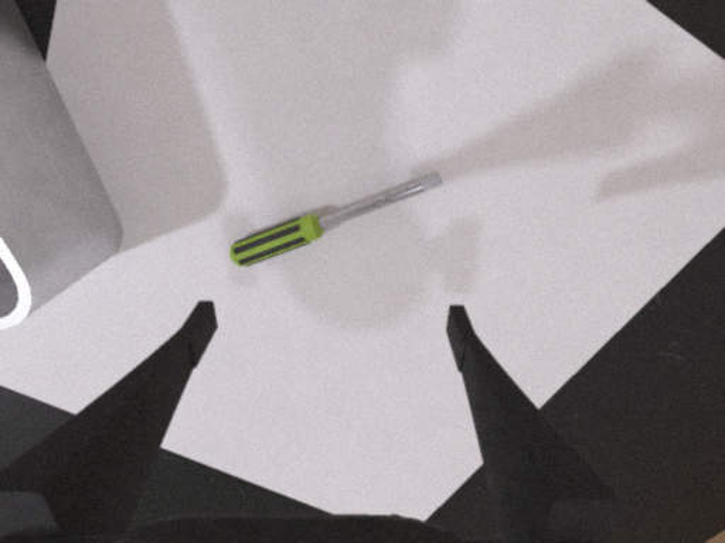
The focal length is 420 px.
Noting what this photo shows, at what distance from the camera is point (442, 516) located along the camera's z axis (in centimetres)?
35.0

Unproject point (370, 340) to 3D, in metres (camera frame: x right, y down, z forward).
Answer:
(0.005, 0.045, 0.273)

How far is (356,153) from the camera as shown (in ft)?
0.723

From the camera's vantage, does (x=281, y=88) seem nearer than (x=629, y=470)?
Yes

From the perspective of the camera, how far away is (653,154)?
0.215m

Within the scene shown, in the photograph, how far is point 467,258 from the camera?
0.244m

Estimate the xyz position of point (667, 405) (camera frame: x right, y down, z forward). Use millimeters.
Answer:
(210, 92, 287)

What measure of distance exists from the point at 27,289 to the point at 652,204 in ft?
1.008

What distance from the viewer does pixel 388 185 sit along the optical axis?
22.7cm

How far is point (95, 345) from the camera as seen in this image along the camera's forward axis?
0.932 feet

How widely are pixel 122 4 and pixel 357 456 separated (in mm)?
314

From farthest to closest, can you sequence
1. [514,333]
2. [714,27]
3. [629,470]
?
[629,470] > [514,333] > [714,27]

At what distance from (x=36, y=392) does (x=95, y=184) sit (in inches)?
7.17

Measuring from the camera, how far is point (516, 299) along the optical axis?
255mm

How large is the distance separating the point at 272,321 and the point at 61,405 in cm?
18.3

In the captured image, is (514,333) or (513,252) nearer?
(513,252)

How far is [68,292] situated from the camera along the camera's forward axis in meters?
0.266
